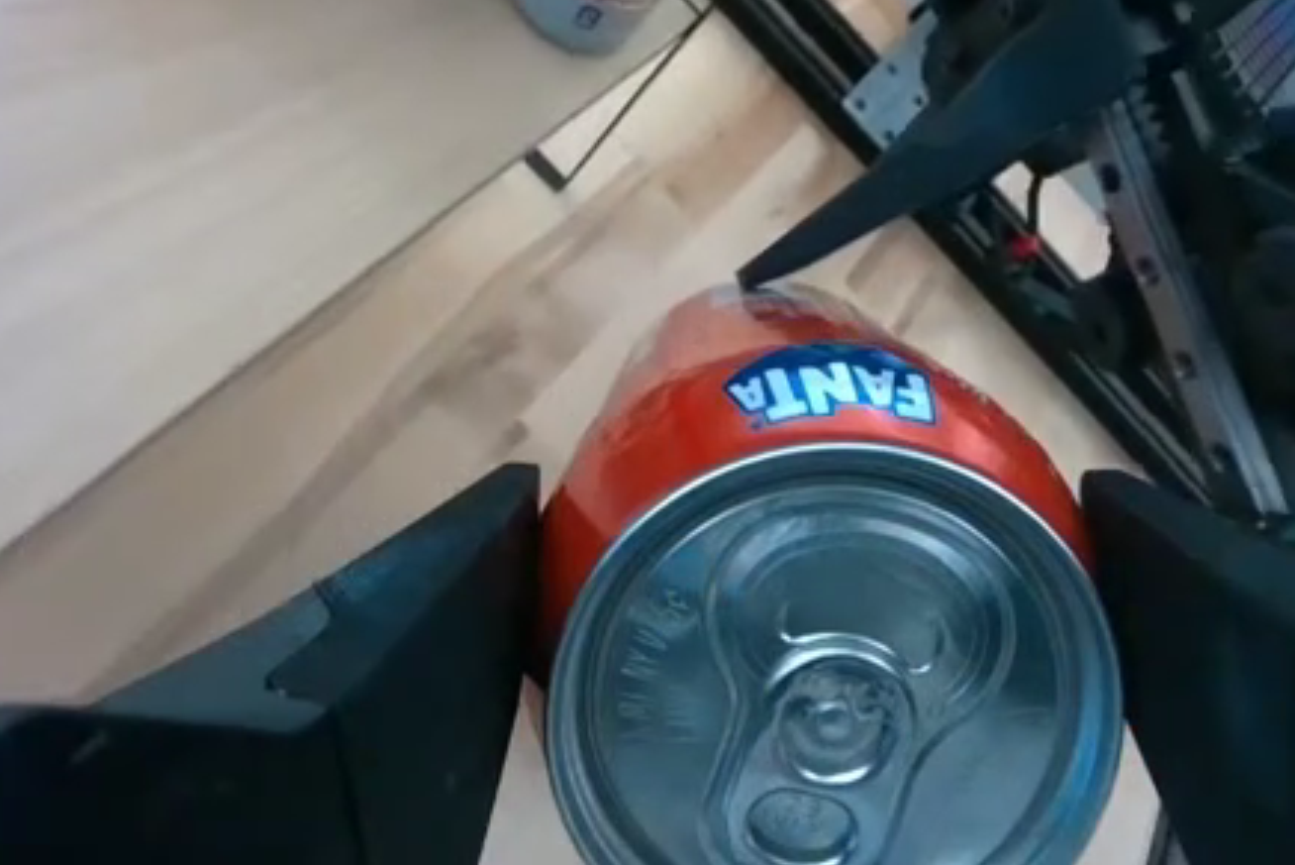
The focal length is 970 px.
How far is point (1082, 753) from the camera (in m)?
0.090
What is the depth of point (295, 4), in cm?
31.4
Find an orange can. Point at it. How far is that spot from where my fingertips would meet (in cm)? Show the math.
Where the fingertips would meet: at (813, 510), depth ≈ 11.0 cm
Orange can: at (824, 631), depth ≈ 8.9 cm
Ahead = object depth − fingertip depth = 8.9 − 11.0 = -2.1 cm
Right of the fingertips ≈ -0.1 cm
Down from the fingertips ≈ 0.8 cm
Total distance = √(ahead² + right² + down²) = √((-2.1)² + (-0.1)² + 0.8²) = 2.2 cm
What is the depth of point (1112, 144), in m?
0.185
